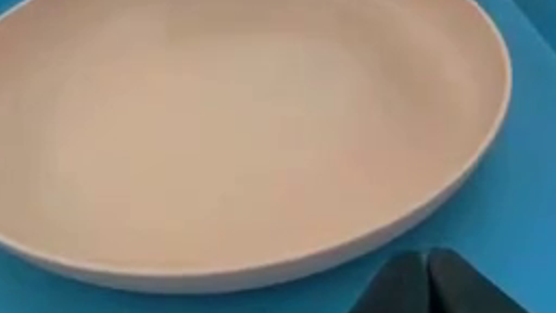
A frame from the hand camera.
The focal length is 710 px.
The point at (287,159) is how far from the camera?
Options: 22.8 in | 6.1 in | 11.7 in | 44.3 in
11.7 in
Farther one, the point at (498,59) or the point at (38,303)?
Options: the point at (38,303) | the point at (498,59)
the point at (498,59)
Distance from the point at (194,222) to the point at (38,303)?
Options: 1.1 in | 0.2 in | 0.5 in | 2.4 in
2.4 in
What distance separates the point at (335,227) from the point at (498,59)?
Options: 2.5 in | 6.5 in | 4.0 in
4.0 in
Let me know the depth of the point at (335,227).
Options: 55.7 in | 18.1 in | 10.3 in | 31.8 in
10.3 in
